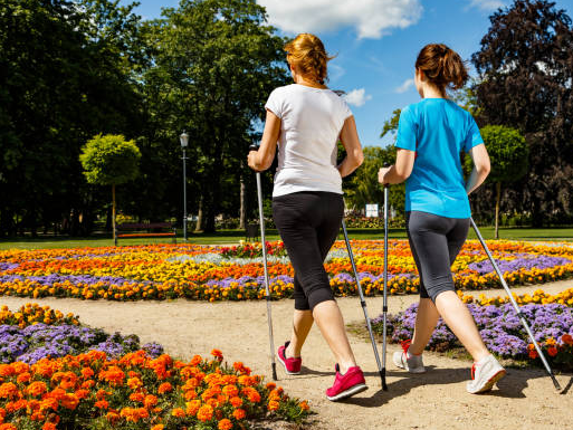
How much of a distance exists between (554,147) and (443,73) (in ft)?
111

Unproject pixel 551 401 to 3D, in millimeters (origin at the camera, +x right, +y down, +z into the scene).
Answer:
(1448, 1021, 2827)

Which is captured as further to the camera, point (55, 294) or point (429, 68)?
point (55, 294)

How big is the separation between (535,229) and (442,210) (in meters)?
30.5

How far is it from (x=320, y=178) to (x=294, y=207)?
219mm

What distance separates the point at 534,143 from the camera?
3199cm

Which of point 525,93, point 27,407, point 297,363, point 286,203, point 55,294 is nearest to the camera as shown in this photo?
point 27,407

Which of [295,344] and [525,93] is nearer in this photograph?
[295,344]

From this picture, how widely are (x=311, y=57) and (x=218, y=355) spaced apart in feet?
5.99

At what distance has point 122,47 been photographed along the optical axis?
30.4 m

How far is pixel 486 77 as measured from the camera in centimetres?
3550

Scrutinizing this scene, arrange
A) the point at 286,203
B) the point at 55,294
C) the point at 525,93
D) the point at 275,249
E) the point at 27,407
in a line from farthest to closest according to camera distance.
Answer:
the point at 525,93
the point at 275,249
the point at 55,294
the point at 286,203
the point at 27,407

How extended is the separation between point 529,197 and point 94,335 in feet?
107

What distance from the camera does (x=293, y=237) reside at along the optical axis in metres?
2.88

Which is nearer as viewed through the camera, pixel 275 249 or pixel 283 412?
pixel 283 412

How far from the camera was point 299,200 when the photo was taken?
2.85 meters

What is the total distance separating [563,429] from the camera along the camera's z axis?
247 centimetres

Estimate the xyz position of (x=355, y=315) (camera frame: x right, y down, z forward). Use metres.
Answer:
(0.76, 1.10, 5.72)

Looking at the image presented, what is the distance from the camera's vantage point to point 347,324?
17.2 ft

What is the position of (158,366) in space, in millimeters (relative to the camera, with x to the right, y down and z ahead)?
(-712, 844, 2947)

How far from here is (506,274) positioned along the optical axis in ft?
25.8

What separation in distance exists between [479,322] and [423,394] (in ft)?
5.23

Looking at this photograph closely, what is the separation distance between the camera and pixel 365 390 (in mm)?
2857
